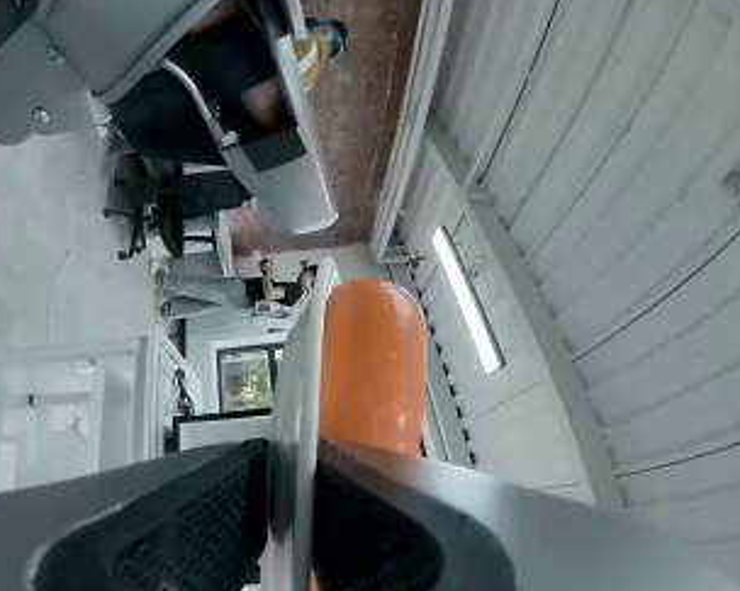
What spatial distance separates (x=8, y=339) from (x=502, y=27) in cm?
333.5

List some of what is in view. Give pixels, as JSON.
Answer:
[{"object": "carrot", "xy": [371, 368]}]

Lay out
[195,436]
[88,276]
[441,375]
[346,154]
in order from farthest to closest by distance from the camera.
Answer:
[441,375]
[346,154]
[88,276]
[195,436]

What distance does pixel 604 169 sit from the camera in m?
1.79

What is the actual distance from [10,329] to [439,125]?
3.53m

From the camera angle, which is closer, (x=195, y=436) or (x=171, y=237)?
(x=195, y=436)

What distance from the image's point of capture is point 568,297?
7.366 feet

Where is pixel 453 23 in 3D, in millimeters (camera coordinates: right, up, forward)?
(791, 2180, 2578)

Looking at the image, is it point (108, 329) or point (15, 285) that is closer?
point (15, 285)

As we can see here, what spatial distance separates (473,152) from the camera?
9.522 ft

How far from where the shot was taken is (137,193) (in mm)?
2595

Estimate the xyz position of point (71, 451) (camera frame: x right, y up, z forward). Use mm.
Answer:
(-1427, -839, 1394)

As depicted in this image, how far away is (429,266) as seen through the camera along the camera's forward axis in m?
4.17

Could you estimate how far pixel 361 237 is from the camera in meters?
4.74

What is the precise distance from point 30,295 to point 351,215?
11.511 feet

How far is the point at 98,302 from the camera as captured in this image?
1.92 metres

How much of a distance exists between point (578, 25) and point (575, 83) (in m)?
0.32

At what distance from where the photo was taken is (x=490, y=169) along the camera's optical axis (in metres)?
2.72
